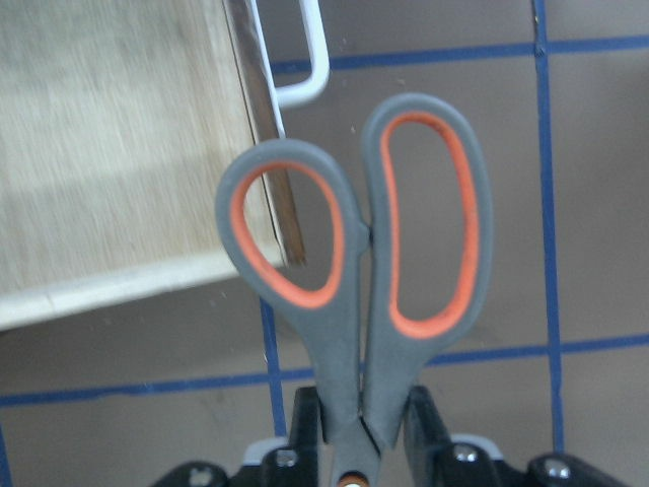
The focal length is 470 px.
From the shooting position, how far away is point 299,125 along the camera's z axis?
0.372 metres

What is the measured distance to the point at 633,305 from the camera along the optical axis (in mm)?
396

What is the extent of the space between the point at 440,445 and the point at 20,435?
1.353 feet

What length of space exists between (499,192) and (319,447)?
0.309 meters

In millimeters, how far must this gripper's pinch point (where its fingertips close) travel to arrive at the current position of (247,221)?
126

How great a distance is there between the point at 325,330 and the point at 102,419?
33.7cm

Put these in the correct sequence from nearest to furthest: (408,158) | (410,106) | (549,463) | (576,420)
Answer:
(549,463), (410,106), (408,158), (576,420)

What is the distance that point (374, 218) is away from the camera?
13.9 centimetres

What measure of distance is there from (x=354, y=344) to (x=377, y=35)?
0.296 m

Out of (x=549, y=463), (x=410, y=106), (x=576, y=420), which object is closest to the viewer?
(x=549, y=463)

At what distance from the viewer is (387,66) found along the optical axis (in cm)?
36.8

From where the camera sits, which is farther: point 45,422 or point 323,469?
point 45,422

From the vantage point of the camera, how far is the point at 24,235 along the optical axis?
255 mm

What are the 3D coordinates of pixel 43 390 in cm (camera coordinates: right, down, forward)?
(-23.6, 12.1, 39.1)

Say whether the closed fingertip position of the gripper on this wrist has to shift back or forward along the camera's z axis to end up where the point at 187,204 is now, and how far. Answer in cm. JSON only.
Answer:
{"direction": "forward", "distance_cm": 10.5}

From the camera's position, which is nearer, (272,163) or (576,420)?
(272,163)

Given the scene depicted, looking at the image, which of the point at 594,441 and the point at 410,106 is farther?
the point at 594,441

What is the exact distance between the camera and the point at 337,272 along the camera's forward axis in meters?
0.139

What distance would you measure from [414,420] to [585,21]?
14.43 inches

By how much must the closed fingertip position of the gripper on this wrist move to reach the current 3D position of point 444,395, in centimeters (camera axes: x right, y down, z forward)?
(8.9, 7.0, 24.0)

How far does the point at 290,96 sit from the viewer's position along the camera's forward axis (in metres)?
0.233

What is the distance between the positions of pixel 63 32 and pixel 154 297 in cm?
20.7

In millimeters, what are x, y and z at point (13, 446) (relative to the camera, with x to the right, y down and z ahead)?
(-264, 171, 396)

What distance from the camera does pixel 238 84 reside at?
0.255 meters

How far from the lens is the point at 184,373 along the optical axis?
1.288 ft

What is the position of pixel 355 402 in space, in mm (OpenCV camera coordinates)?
(9, 48, 146)

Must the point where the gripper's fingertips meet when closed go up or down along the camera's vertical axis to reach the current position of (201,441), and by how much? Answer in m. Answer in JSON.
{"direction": "down", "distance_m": 0.109}
